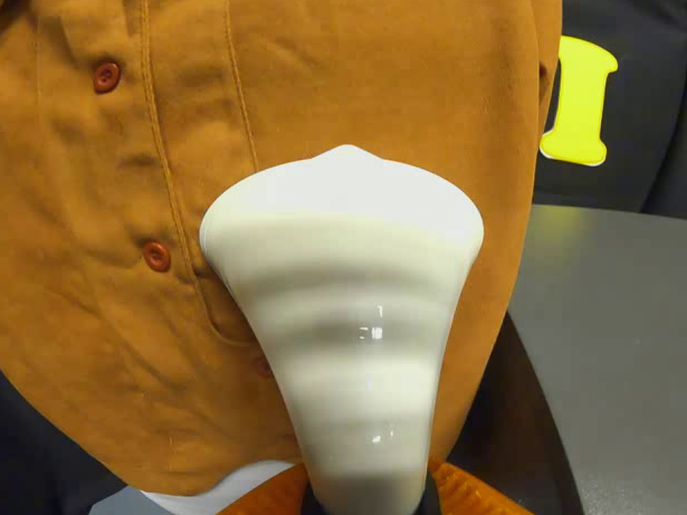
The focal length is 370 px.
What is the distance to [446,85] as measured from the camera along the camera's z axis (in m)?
0.12

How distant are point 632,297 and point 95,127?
1.011 ft

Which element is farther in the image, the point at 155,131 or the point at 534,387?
the point at 534,387

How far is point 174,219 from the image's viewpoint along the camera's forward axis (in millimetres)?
139

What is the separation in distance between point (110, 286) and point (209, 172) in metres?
0.08

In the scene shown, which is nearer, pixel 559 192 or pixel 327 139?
pixel 327 139

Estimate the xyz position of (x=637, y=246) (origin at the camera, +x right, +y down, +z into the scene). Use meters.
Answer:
(0.233, -0.021, 0.225)

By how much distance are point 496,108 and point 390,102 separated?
0.04 meters

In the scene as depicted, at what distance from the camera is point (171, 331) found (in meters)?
0.16

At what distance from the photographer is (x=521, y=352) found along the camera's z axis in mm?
166

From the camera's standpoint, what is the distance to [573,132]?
22.30 inches

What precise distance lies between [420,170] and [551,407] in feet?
0.42

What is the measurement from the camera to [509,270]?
0.502ft

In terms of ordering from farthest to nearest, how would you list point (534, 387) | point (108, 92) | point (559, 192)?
point (559, 192), point (534, 387), point (108, 92)

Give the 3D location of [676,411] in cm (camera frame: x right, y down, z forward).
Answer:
(16.5, 8.0, 10.7)

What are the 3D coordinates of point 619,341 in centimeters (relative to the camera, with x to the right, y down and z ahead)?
(15.1, 4.7, 15.4)

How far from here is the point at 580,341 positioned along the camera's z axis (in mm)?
159

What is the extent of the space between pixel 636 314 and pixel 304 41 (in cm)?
23.7

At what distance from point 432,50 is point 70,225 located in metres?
0.17

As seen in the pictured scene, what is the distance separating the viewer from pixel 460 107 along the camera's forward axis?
12.6 cm

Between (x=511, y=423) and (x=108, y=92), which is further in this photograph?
(x=511, y=423)

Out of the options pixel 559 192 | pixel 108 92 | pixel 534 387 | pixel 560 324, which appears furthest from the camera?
pixel 559 192

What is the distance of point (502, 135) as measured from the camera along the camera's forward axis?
130mm
